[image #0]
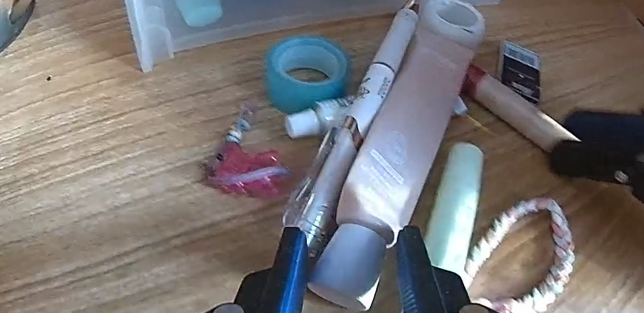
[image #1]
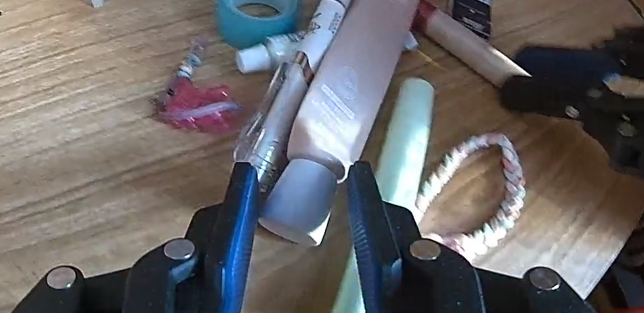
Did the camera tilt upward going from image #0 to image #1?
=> no
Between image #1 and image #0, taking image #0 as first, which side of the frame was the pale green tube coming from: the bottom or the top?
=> the bottom
